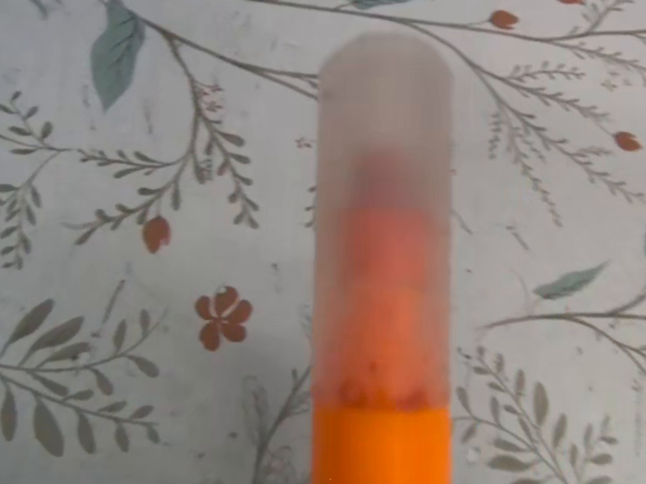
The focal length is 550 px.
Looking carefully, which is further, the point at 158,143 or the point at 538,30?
the point at 538,30

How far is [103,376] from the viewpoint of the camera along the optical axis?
153mm

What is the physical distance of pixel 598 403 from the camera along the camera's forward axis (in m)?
0.16

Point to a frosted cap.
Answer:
[382,216]

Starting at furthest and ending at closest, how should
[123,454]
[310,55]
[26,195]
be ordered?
1. [310,55]
2. [26,195]
3. [123,454]

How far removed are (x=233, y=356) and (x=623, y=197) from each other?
0.14m

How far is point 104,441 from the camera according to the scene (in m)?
0.15

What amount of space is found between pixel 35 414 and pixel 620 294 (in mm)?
173

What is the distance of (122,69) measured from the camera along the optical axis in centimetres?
18.9

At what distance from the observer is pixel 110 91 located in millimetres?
185

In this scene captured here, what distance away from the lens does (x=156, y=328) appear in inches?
6.23

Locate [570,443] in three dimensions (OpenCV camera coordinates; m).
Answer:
(0.072, 0.055, 0.152)

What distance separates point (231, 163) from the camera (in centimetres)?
17.8

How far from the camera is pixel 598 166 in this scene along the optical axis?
7.33 inches

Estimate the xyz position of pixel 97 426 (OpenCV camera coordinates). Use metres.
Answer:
(-0.058, 0.046, 0.148)

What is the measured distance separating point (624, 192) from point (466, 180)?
0.184ft

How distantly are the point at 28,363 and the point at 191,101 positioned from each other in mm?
87

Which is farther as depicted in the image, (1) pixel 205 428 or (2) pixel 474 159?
(2) pixel 474 159
